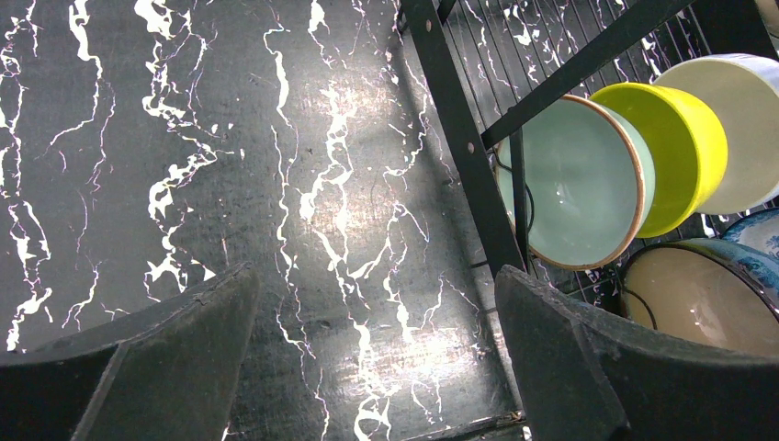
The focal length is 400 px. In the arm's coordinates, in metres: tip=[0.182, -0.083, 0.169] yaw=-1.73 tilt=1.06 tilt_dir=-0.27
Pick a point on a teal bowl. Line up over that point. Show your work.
Teal bowl: pixel (588, 156)
Going straight down, the gripper lands at: (340, 282)
Gap right in the image ≈ 0.156 m
Gap up in the image ≈ 0.081 m
Image right, in the arm's axes = (cos(yaw), sin(yaw)) = (cos(-1.73), sin(-1.73)) = (-0.159, -0.987)
Image up, in the arm's axes = (-sin(yaw), cos(yaw)) = (0.987, -0.159)
Move = gap right × image right + gap up × image up = 0.156 × (-0.159, -0.987) + 0.081 × (0.987, -0.159) = (0.055, -0.167) m
Target = tip + move = (0.182, -0.083) + (0.055, -0.167) = (0.237, -0.250) m
Distance to move = √(0.055² + (-0.167)²) = 0.176 m
Lined up to begin with (within 0.02 m)? 0.176 ≥ 0.02, so no
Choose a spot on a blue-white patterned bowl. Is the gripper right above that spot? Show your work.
Blue-white patterned bowl: pixel (753, 231)
Going straight down, the gripper lands at: (340, 282)
Gap right in the image ≈ 0.345 m
Gap up in the image ≈ 0.042 m
Image right, in the arm's axes = (cos(yaw), sin(yaw)) = (cos(-1.73), sin(-1.73)) = (-0.159, -0.987)
Image up, in the arm's axes = (-sin(yaw), cos(yaw)) = (0.987, -0.159)
Move = gap right × image right + gap up × image up = 0.345 × (-0.159, -0.987) + 0.042 × (0.987, -0.159) = (-0.013, -0.347) m
Target = tip + move = (0.182, -0.083) + (-0.013, -0.347) = (0.169, -0.430) m
Distance to move = √((-0.013)² + (-0.347)²) = 0.347 m
Lined up (within 0.02 m)? 0.347 ≥ 0.02, so no
